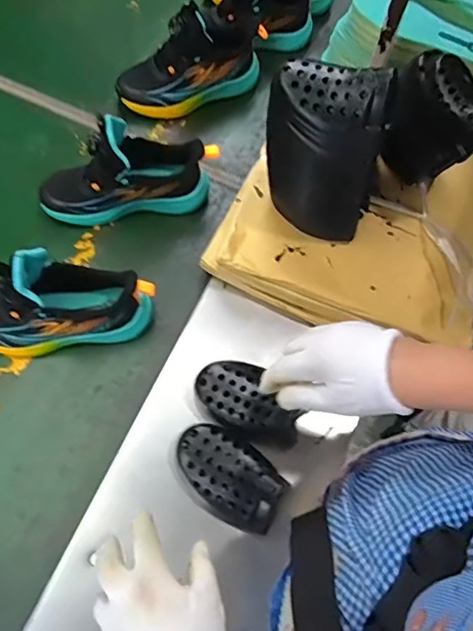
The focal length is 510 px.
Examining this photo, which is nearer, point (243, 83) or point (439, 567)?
point (439, 567)

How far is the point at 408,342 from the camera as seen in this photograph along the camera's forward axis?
0.389m

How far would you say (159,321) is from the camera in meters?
0.657

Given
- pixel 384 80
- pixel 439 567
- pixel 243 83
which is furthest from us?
pixel 243 83

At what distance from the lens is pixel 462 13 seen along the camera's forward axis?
2.203 ft

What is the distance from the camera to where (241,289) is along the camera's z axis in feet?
2.084

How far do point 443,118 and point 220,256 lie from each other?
28.8 cm

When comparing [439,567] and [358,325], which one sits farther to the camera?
[358,325]

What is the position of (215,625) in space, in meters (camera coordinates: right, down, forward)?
(-0.014, 0.207, 0.351)

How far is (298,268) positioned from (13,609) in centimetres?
47.6

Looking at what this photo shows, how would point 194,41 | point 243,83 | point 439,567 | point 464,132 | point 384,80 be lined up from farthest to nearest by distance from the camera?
point 243,83
point 194,41
point 464,132
point 384,80
point 439,567

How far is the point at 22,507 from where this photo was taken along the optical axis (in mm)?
579

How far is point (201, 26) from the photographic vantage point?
676 millimetres

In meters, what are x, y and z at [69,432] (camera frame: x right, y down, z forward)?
(-0.193, 0.135, 0.606)

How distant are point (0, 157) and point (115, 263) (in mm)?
251

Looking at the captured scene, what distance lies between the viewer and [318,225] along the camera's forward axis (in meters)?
0.620

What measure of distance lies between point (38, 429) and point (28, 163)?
384 mm

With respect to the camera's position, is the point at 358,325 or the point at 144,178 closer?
the point at 358,325

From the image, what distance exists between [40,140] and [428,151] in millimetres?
542

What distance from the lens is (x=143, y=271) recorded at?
2.244 feet

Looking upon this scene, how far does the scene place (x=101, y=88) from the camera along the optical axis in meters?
0.780

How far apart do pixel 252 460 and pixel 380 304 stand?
0.237 metres

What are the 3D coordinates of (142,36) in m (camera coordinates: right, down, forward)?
(-0.152, -0.455, 0.819)
